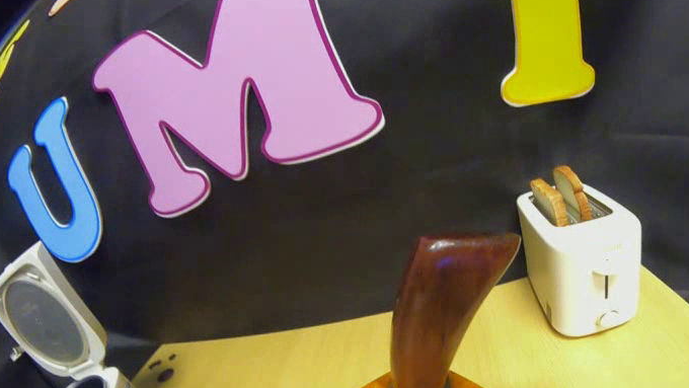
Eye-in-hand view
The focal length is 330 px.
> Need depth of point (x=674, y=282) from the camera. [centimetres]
34.7 cm.
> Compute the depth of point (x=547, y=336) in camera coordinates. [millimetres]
319 mm.
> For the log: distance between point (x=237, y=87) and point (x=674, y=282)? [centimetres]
80.3 cm.
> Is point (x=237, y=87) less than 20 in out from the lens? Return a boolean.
True
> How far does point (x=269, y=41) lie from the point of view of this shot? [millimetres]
337 mm.
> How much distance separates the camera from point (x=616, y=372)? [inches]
8.1 in.
